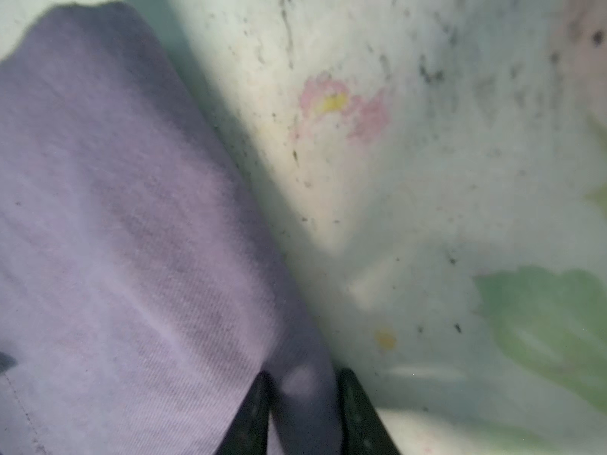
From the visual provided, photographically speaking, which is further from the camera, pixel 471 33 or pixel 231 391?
pixel 231 391

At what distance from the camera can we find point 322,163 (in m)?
0.08

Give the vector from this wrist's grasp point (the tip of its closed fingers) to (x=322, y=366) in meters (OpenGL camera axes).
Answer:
(0.008, 0.011, 0.011)

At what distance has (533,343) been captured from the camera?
6.9 cm

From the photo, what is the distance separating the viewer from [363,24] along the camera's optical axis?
0.07 metres

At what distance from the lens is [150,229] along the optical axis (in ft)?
0.27

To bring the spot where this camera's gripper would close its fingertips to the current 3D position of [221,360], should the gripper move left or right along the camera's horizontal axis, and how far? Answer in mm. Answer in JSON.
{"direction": "left", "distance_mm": 28}

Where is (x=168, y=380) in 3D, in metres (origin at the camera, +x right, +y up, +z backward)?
(-0.054, -0.058, -0.099)

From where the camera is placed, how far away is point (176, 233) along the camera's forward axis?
0.272 ft

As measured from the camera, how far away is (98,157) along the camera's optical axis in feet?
0.26

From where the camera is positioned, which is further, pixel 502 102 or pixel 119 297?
pixel 119 297

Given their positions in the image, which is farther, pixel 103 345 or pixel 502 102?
pixel 103 345

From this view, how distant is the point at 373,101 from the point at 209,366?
0.323 feet

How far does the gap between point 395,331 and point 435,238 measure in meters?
0.03

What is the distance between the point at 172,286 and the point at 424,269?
8.2 cm

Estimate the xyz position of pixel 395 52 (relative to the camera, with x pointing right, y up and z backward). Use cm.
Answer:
(2.4, 4.3, -6.8)

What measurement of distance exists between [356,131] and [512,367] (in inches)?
3.05

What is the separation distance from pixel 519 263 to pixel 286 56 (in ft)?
0.28

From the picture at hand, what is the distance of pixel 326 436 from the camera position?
7.8cm

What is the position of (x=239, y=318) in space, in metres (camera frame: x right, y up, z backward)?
(-0.022, -0.029, -0.085)

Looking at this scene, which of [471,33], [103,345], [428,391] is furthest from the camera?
[103,345]

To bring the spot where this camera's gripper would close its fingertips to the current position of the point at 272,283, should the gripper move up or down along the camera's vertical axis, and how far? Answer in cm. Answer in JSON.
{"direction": "up", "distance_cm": 3.7}

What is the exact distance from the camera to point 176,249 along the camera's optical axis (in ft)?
0.28

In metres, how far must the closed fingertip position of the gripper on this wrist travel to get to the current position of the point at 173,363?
0.05

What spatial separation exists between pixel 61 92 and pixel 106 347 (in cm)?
9.1

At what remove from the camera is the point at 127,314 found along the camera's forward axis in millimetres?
95

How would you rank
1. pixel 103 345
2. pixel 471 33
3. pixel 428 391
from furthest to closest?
pixel 103 345
pixel 428 391
pixel 471 33
